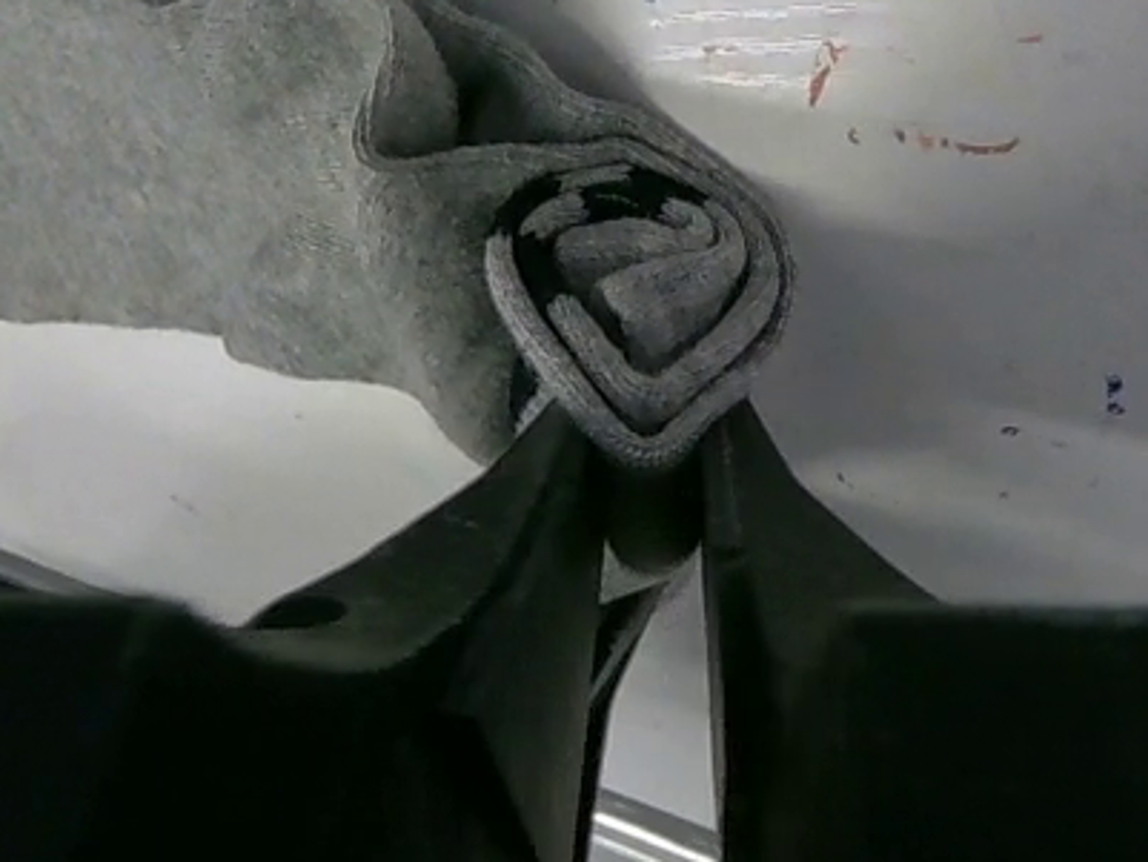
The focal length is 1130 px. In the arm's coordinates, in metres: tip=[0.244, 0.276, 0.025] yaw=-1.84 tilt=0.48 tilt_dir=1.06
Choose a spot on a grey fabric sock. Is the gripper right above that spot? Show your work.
Grey fabric sock: at (319, 170)
Spot straight below the gripper: (708, 329)
Gap right in the picture ≈ -0.057 m
Gap up in the picture ≈ 0.015 m
Picture right, in the arm's axes = (cos(yaw), sin(yaw)) = (cos(-1.84), sin(-1.84)) = (-0.266, -0.964)
Picture up, in the arm's axes = (-sin(yaw), cos(yaw)) = (0.964, -0.266)
Move = gap right · picture right + gap up · picture up = -0.057 · (-0.266, -0.964) + 0.015 · (0.964, -0.266) = (0.030, 0.051) m
New position = tip + move = (0.244, 0.276) + (0.030, 0.051) = (0.274, 0.327) m
Distance to move = √(0.030² + 0.051²) = 0.059 m
Lined up (within 0.02 m)? 0.059 ≥ 0.02, so no
